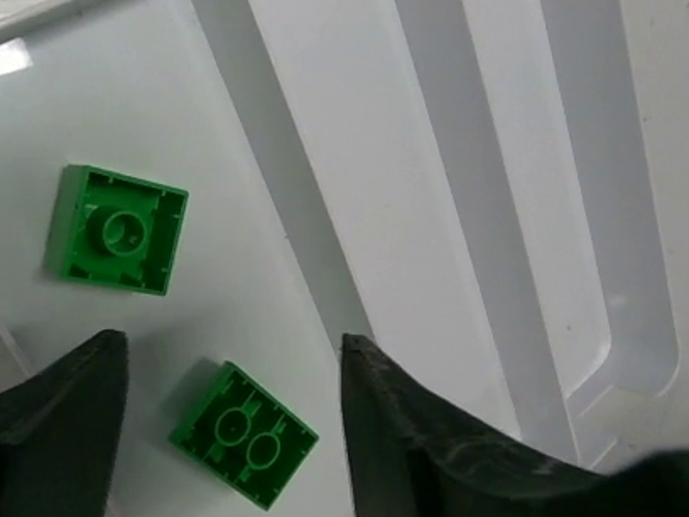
Is the spot at pixel <439, 487> further away from the camera than the spot at pixel <203, 237>? True or false?
False.
What's the camera's distance to the spot at pixel <401, 338> in m?
0.285
Distance of the spot at pixel <542, 63> from the lens in m?
0.316
